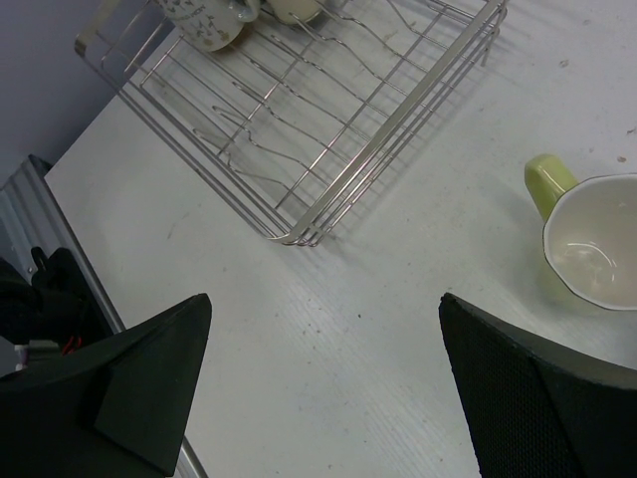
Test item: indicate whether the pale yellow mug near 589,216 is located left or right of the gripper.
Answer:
Right
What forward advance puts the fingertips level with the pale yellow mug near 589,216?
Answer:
10.2 cm
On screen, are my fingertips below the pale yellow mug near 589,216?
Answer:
Yes
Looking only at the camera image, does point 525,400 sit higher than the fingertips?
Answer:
No
